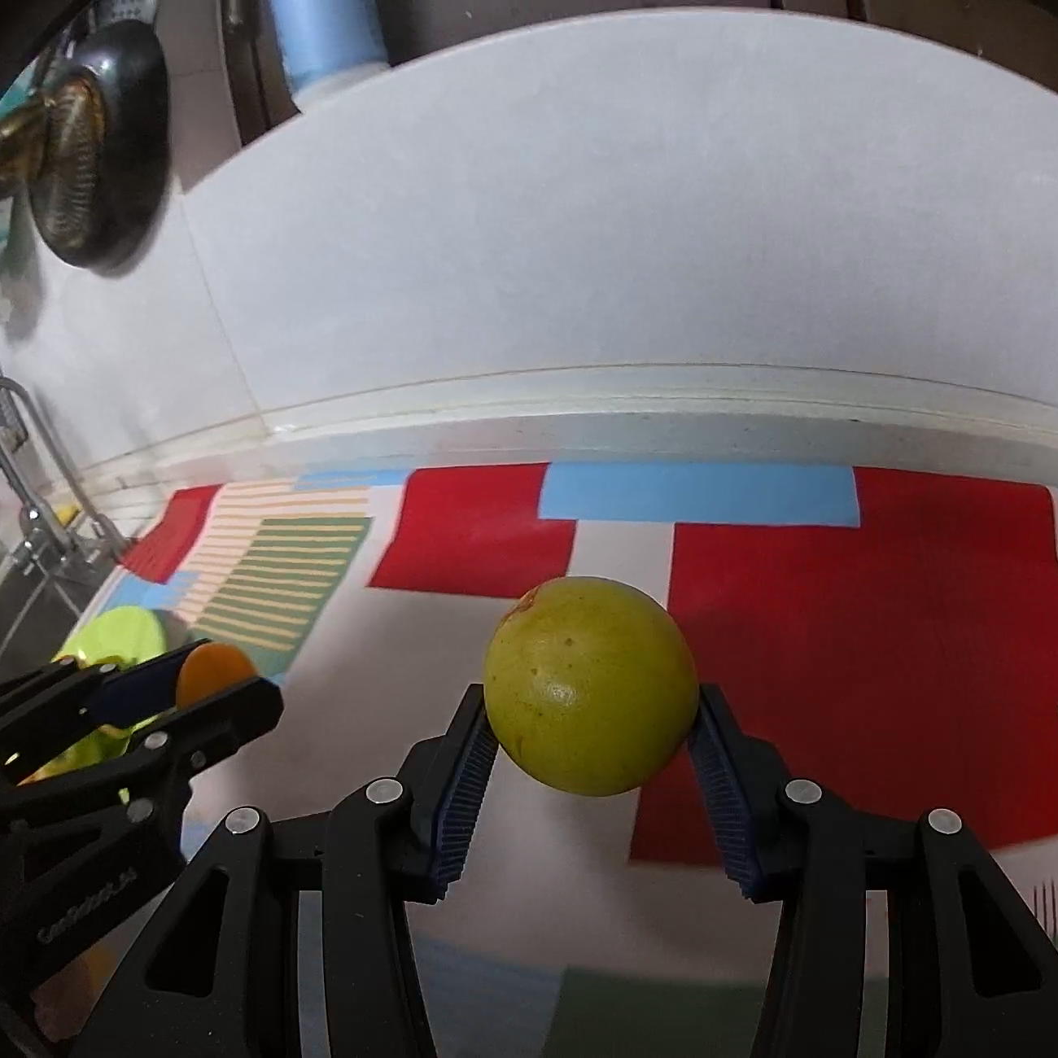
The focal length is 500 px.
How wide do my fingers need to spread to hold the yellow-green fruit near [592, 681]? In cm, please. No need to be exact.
4 cm
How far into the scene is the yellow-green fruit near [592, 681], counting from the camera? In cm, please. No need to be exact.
9 cm
